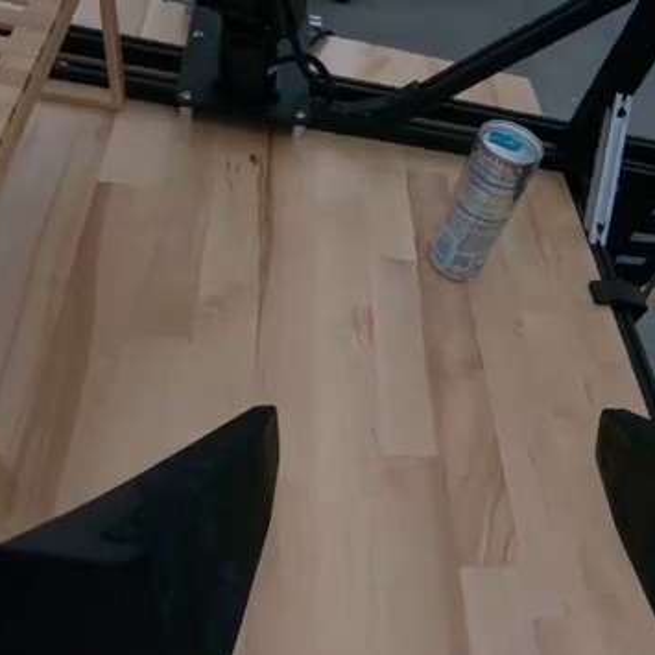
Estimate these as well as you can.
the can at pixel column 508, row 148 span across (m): 0.049
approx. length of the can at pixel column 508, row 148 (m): 0.142
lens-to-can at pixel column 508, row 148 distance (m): 0.452
